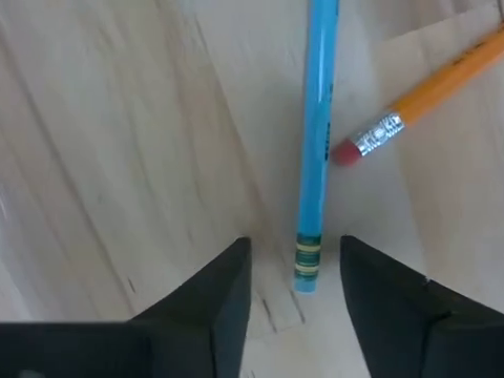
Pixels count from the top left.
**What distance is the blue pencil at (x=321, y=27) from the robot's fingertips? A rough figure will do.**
6 cm.

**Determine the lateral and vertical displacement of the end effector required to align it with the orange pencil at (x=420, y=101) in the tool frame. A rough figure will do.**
Right 3 cm and up 5 cm.

